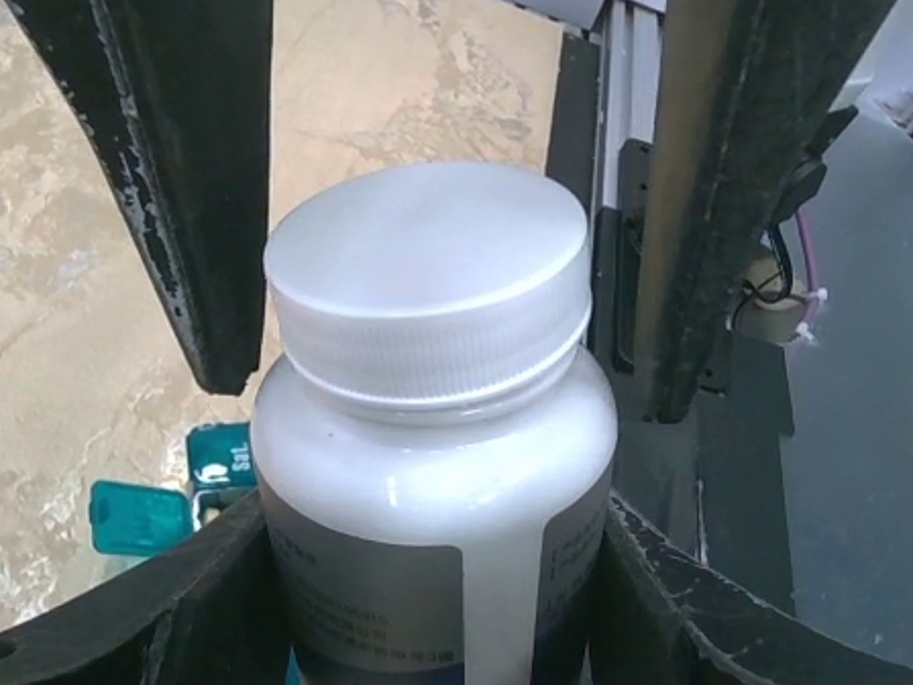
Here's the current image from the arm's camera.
i wonder if the white cap is wider than 2 centimeters
1. Yes
2. No
Answer:
1. Yes
How far away does the white bottle sit from the point where this was shot?
1. 16.8 centimeters
2. 31.4 centimeters
3. 9.0 centimeters
Answer:
3. 9.0 centimeters
How distant is the white bottle at (x=435, y=427) from the white cap at (x=428, y=284)?
1. 3.4 centimeters
2. 1.6 centimeters
Answer:
2. 1.6 centimeters
How far into the scene is the white cap, counting from the camera?
1. 15.2 centimeters
2. 27.1 centimeters
3. 8.5 centimeters
Answer:
3. 8.5 centimeters
